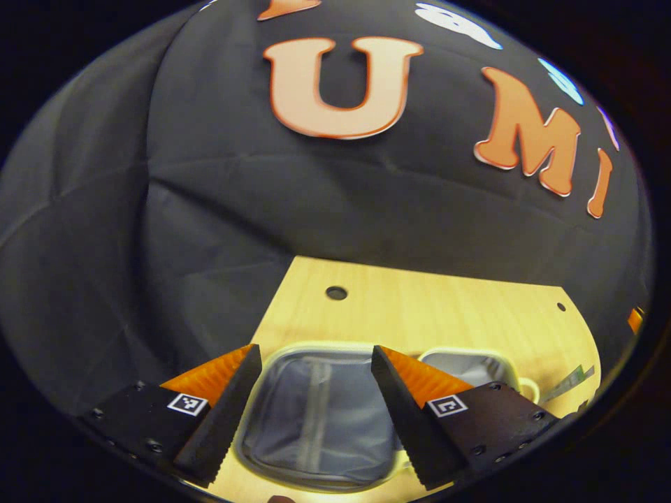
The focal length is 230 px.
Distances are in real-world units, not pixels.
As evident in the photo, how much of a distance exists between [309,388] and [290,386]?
0.029 metres

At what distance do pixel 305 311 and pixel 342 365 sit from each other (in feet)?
0.547

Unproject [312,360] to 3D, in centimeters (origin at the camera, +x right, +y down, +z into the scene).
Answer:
(-3.5, 19.9, 31.8)

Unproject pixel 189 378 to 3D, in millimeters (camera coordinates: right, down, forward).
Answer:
(-76, 76, 81)

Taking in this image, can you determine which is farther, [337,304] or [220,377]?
[337,304]

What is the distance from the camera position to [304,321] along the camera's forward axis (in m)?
0.423

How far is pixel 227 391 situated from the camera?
7.7cm

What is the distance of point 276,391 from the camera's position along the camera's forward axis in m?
0.268

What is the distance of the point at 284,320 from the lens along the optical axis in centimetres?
41.7

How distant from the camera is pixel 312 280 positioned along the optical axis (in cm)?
55.2

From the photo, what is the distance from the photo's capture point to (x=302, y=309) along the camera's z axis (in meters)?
0.455

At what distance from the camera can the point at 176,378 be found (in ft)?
0.250

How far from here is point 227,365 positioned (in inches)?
4.12

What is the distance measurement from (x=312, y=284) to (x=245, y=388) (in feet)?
1.442

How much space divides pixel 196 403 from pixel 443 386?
0.116 meters

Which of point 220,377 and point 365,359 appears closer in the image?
point 220,377

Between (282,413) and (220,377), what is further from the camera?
(282,413)
